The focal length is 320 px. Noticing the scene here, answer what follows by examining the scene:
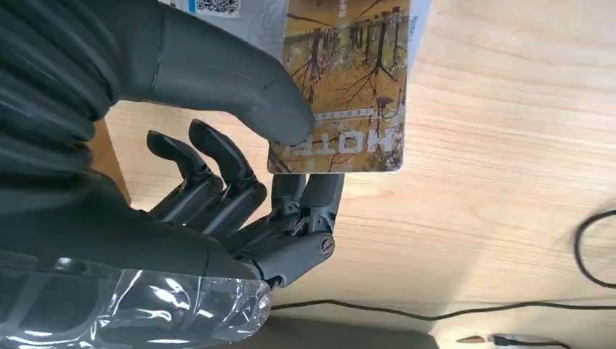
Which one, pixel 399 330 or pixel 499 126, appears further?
pixel 399 330

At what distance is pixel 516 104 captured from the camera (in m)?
0.215

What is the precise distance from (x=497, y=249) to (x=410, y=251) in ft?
0.288

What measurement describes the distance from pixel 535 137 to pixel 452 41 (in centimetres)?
10.5

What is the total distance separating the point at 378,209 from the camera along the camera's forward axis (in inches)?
11.11

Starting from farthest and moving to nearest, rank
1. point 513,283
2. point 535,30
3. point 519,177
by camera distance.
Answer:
1. point 513,283
2. point 519,177
3. point 535,30

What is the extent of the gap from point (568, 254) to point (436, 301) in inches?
5.69

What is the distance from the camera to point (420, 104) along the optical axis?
21.7 centimetres

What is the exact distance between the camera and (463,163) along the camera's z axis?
249 millimetres

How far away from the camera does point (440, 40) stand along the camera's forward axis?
190mm

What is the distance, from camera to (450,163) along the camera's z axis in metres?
0.249

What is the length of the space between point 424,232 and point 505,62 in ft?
0.537

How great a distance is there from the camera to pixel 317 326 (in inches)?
15.65

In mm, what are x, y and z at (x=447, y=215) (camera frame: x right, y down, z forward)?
(127, 36, 287)

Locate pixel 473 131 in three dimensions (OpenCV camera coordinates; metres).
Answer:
(0.122, -0.033, 0.230)

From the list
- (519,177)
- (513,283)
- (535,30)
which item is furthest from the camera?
(513,283)

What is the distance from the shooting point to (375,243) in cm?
31.2

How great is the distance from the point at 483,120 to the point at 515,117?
0.022m

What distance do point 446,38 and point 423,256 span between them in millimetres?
216

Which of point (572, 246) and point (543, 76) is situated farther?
point (572, 246)

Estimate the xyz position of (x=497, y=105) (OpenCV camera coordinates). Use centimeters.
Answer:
(13.1, -5.0, 21.6)

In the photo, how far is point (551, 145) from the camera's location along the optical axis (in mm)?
236

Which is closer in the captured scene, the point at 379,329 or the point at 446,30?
the point at 446,30
